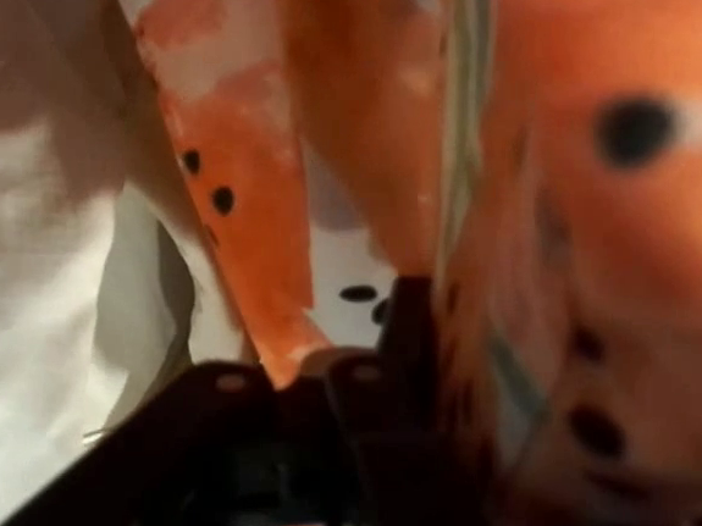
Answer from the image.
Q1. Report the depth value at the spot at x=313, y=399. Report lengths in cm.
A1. 12.5

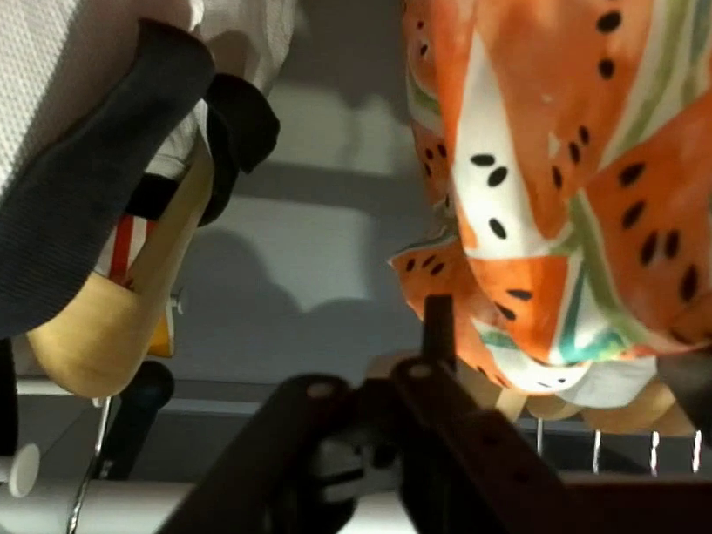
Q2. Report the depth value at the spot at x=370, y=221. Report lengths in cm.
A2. 51.5

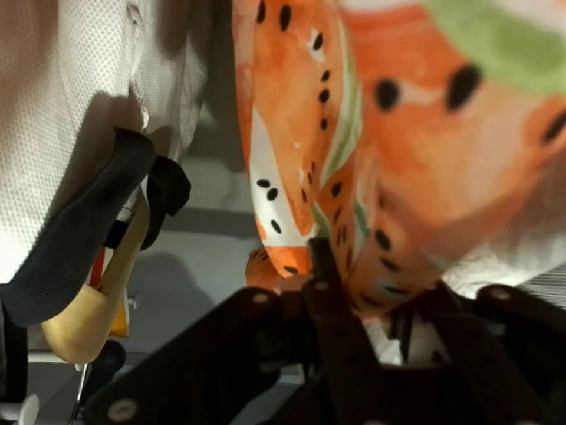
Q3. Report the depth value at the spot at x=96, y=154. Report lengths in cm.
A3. 22.8

